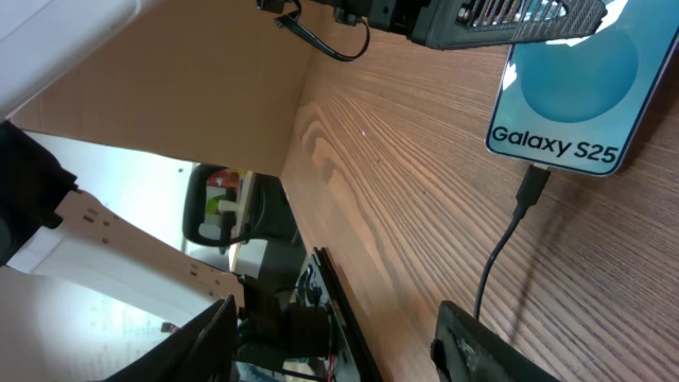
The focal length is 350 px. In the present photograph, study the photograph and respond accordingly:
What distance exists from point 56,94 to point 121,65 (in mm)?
152

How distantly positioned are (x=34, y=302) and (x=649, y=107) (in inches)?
134.43

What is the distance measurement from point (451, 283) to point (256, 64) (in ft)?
2.237

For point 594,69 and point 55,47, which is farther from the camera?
point 55,47

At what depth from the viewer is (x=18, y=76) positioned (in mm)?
207

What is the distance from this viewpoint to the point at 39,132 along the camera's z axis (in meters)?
0.752

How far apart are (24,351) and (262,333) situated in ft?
10.928

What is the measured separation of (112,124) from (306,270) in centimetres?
58.1

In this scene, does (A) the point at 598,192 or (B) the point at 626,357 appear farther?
(A) the point at 598,192

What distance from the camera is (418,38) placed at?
18.7 cm

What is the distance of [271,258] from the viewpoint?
2.522 meters

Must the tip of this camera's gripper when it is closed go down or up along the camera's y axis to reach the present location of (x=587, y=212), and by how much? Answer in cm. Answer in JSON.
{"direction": "up", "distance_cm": 2.1}

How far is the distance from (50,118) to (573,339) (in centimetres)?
97.0

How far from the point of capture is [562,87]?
0.635ft

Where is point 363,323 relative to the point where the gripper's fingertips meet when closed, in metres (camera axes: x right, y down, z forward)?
(0.033, 0.128, 0.324)

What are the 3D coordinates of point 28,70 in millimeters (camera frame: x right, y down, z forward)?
(-187, -73, 207)

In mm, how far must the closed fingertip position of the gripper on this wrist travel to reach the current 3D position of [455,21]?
162

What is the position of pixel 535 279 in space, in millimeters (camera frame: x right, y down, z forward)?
(130, 59, 223)

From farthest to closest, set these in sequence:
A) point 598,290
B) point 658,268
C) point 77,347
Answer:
point 77,347 → point 598,290 → point 658,268

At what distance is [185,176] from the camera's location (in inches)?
95.76

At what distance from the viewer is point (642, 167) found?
17.7cm

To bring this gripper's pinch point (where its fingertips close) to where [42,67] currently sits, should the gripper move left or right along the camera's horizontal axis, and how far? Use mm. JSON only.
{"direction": "left", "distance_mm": 180}

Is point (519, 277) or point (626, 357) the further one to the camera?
point (519, 277)

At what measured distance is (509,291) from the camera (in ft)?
0.784

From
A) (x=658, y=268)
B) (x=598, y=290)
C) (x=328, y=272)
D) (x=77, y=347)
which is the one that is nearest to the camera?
(x=658, y=268)

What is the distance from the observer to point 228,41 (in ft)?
2.487

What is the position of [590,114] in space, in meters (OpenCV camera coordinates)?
(0.140, -0.042, 0.187)
